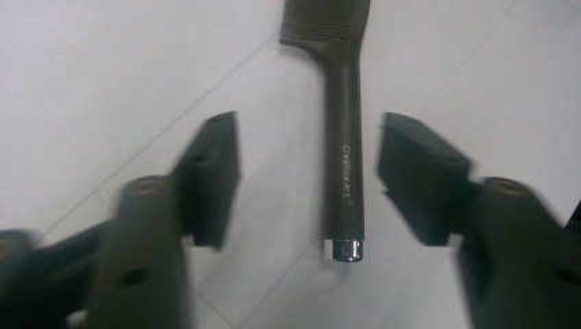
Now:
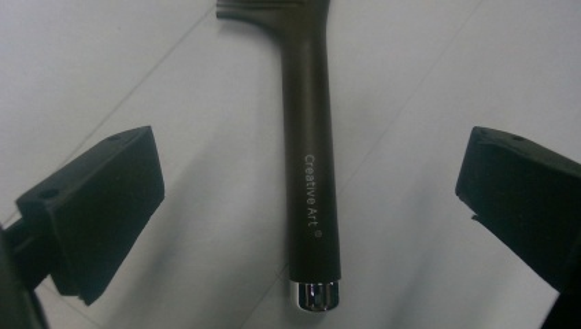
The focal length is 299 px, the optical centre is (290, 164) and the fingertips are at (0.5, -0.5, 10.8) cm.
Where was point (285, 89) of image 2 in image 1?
[329, 98]
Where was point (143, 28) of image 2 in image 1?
[222, 45]
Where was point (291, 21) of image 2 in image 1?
[335, 50]
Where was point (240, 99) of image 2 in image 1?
[291, 104]
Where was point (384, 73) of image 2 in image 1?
[401, 95]
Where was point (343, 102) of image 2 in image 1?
[369, 114]
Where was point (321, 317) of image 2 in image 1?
[342, 279]
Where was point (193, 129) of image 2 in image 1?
[255, 122]
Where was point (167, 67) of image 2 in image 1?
[239, 75]
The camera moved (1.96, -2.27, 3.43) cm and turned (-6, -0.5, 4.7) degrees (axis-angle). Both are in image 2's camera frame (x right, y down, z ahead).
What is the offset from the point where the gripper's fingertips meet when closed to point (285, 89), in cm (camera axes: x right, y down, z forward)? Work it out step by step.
Match in image 1: (329, 98)
Lens distortion: small
Corrected for the turn = (329, 98) rotated by (6, 0.5, -4.7) degrees = (326, 61)
Shift in x = 326 − 285 = 41 px
Pixels from centre = 326 − 290 = 36 px
Depth = (focal length × move right − pixels from centre × move ahead) / shift = (299 × 1.96 − 36 × 3.43) / 41 = (586.04 − 123.48) / 41 = 462.56 / 41 = 11.3 cm
Right of the camera = (x − centre x) × depth / focal length = (285 − 290) × 11.3 / 299 = -0.2 cm
Down from the camera = (y − centre y) × depth / focal length = (89 − 164) × 11.3 / 299 = -2.8 cm
From the fingertips = (right, down, depth) − fingertips = (-0.2, -2.8, 11.3) − (0.5, -0.5, 10.8) = (-0.7, -2.3, 0.5) cm
Between the fingers? no
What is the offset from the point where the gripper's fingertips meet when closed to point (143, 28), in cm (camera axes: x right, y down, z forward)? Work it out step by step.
Match in image 1: (222, 45)
Lens distortion: small
Corrected for the turn = (222, 45) rotated by (6, 0.5, -4.7) degrees = (210, 14)
Shift in x = 210 − 143 = 67 px
Pixels from centre = 210 − 290 = -80 px
Depth = (focal length × move right − pixels from centre × move ahead) / shift = (299 × 1.96 − (-80) × 3.43) / 67 = (586.04 − (-274.4)) / 67 = 860.44 / 67 = 12.8 cm
Right of the camera = (x − centre x) × depth / focal length = (143 − 290) × 12.8 / 299 = -6.3 cm
Down from the camera = (y − centre y) × depth / focal length = (28 − 164) × 12.8 / 299 = -5.8 cm
From the fingertips = (right, down, depth) − fingertips = (-6.3, -5.8, 12.8) − (0.5, -0.5, 10.8) = (-6.8, -5.3, 2.0) cm
Between the fingers? no
